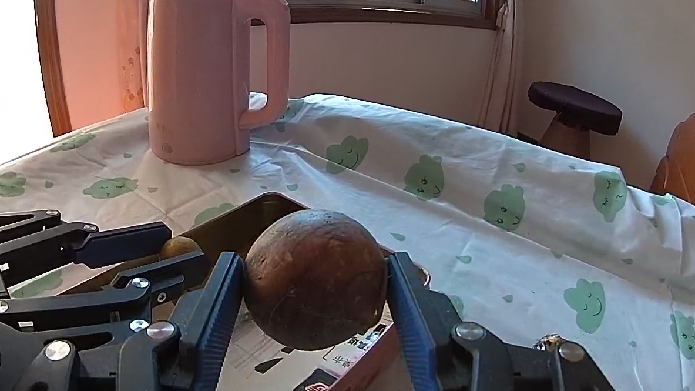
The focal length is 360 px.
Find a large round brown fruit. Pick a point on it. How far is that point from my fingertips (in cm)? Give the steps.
Where the fingertips would meet: at (314, 266), depth ≈ 12.9 cm
Large round brown fruit: at (315, 270), depth ≈ 10.2 cm
Forward = object depth - fingertip depth = 10.2 - 12.9 = -2.7 cm
Right of the fingertips ≈ 0.0 cm
Down from the fingertips ≈ -0.7 cm
Total distance = √(forward² + right² + down²) = √((-2.7)² + 0.0² + (-0.7)²) = 2.8 cm
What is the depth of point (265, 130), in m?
0.49
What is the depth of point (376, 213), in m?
0.34
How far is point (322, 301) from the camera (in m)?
0.10
